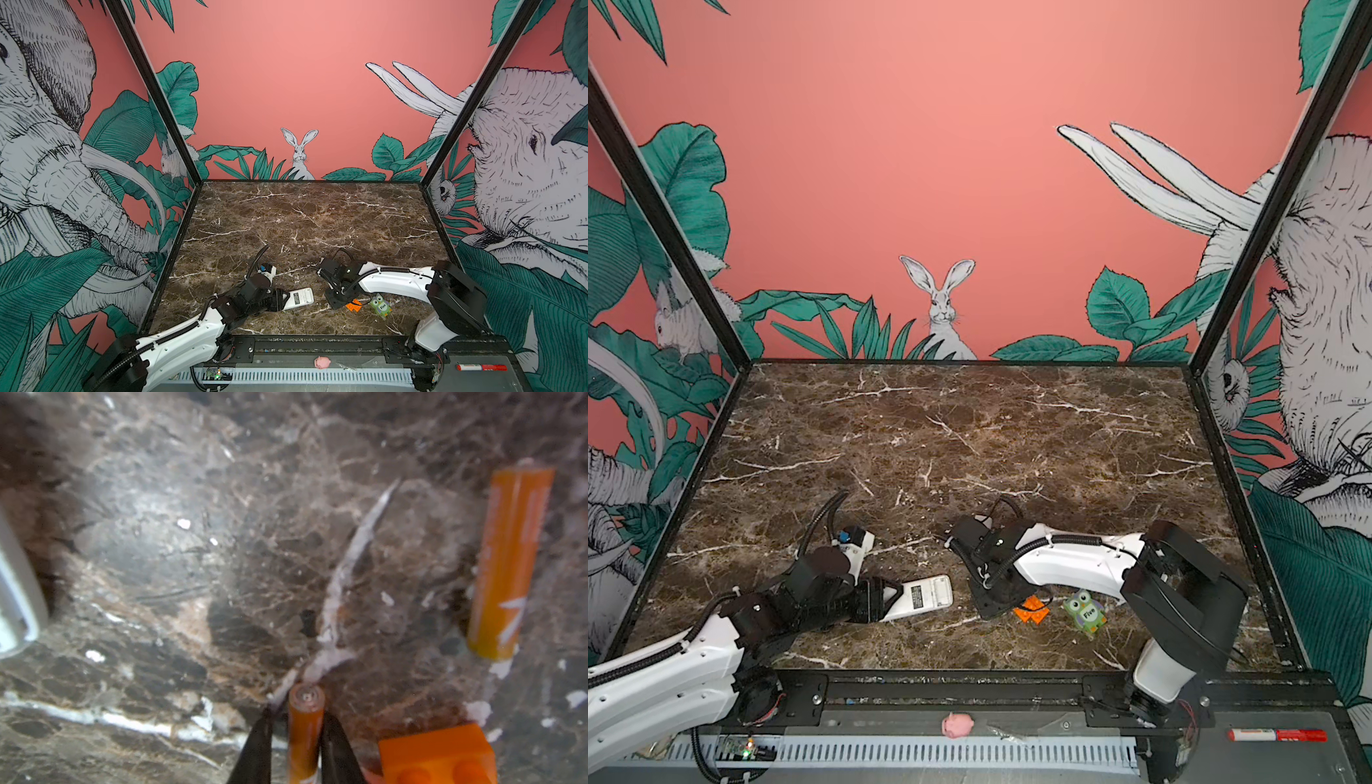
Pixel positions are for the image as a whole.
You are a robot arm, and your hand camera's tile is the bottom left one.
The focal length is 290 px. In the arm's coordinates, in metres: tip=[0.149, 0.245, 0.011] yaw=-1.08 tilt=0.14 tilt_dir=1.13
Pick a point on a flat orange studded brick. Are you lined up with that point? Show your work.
Flat orange studded brick: at (439, 775)
Going straight down, the gripper lands at: (290, 735)
Offset right in the image ≈ 0.045 m
Offset up in the image ≈ -0.003 m
Image right, in the arm's axes = (cos(yaw), sin(yaw)) = (cos(-1.08), sin(-1.08)) = (0.471, -0.882)
Image up, in the arm's axes = (-sin(yaw), cos(yaw)) = (0.882, 0.471)
Move = offset right · image right + offset up · image up = 0.045 · (0.471, -0.882) + (-0.003) · (0.882, 0.471) = (0.019, -0.041) m
Goal = tip + move = (0.149, 0.245) + (0.019, -0.041) = (0.168, 0.204) m
Length of the move = √(0.019² + (-0.041)²) = 0.045 m
Lined up (within 0.02 m)? 0.045 ≥ 0.02, so no
